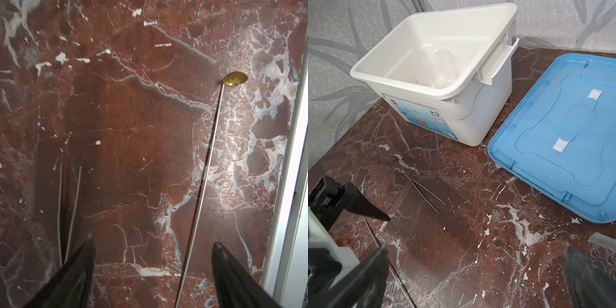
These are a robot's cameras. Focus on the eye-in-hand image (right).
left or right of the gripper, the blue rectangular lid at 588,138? right
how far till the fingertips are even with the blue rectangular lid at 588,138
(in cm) roughly 23.9 cm
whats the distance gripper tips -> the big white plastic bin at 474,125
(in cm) roughly 26.8 cm
